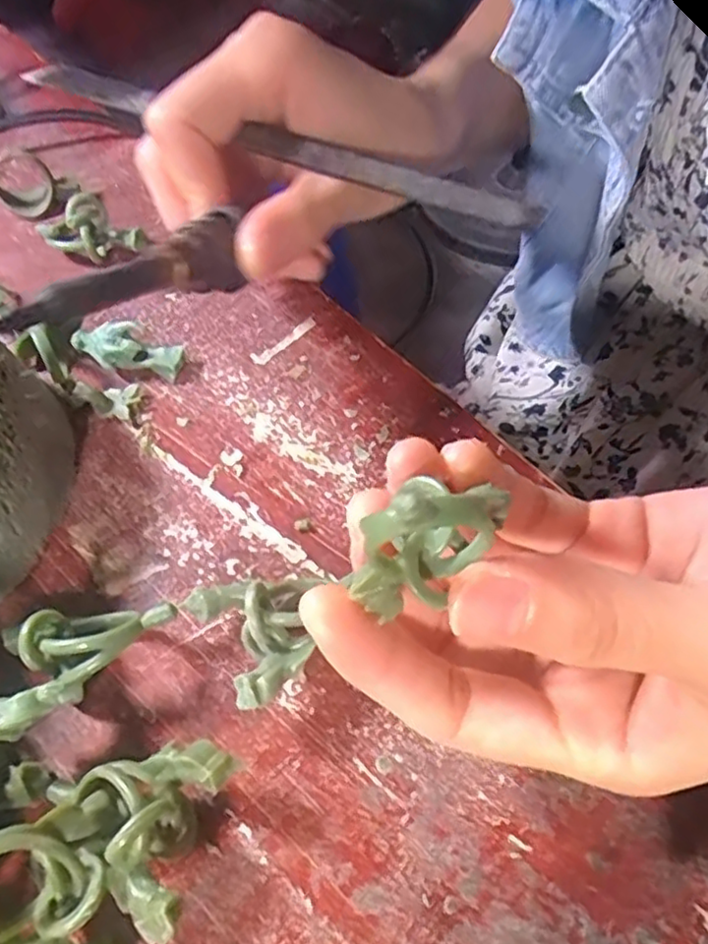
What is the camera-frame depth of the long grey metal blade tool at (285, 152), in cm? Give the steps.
Opposite edges: (25, 72), (541, 219)
True size across the view: about 16.7 cm
Size in pixels = sqrt((541 - 25)^2 + (219 - 72)^2) = 537 px
Focal length: about 660 px
Distance = focal length * true size / size in pixels = 660 * 16.7 / 537 = 20.5 cm
